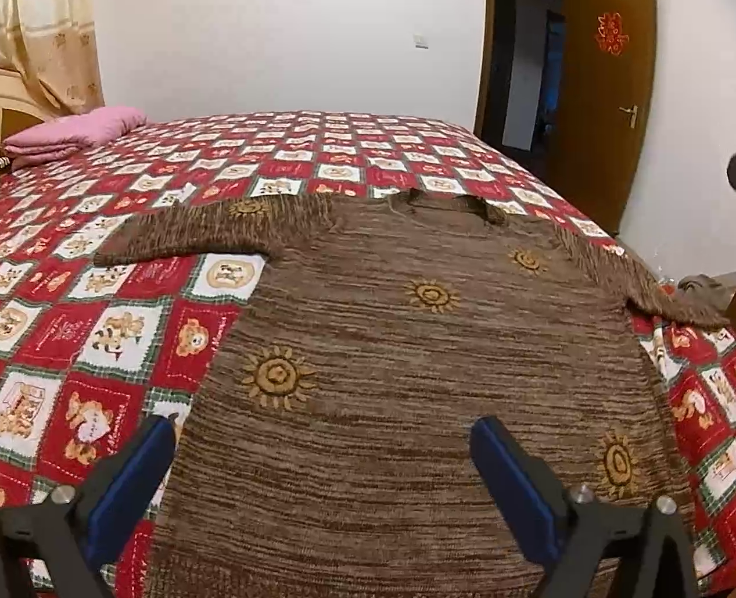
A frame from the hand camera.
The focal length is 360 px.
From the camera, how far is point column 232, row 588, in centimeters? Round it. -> Roughly 14 centimeters from the viewpoint.
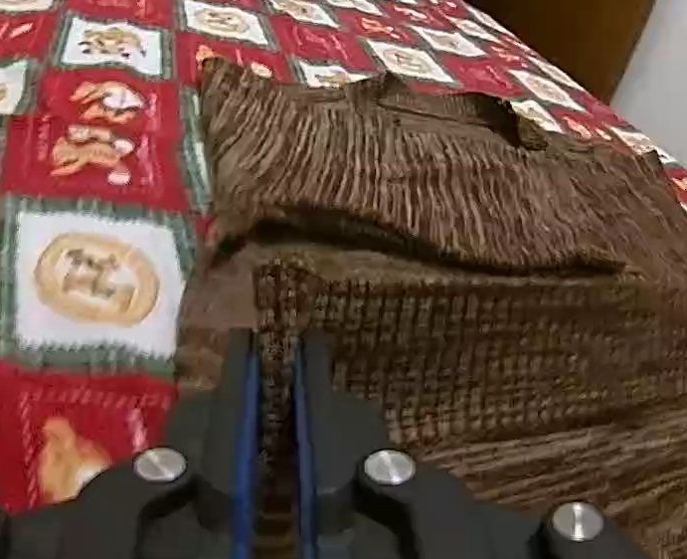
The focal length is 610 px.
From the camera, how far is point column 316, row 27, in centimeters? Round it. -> Roughly 59 centimeters from the viewpoint.
